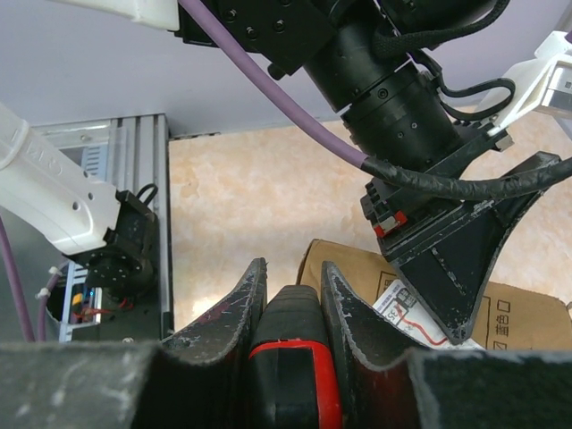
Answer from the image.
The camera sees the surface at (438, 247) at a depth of 8.1 in.
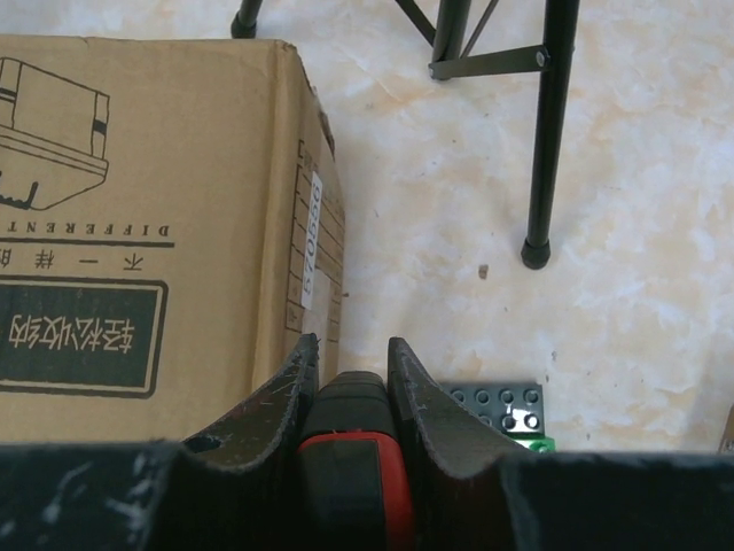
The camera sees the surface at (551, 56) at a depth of 8.3 in.
